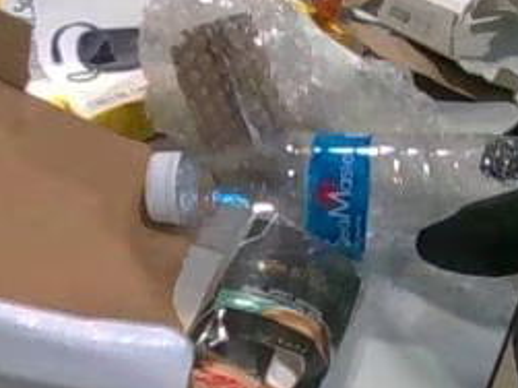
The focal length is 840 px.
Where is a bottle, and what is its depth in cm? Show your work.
Location: (358, 188)
Edge pixels: (145, 193), (485, 198)
Size in pixels = √((485 - 145)² + (198 - 193)²) = 340 px
Physical size ≈ 12.2 cm
Depth = focal length · physical size / size in pixels = 840 · 12.2 / 340 = 30.1 cm
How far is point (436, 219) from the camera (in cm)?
28.3
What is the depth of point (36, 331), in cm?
20.3
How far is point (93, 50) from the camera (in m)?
0.41
